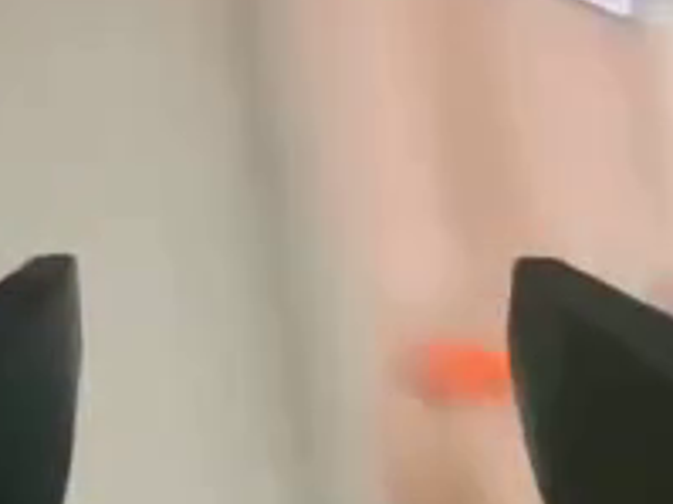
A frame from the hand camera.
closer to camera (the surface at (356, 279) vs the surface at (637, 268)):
surface at (356, 279)
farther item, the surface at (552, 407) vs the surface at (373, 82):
surface at (373, 82)
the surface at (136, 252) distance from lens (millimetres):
346
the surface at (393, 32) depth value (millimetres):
404
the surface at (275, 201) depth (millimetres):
370
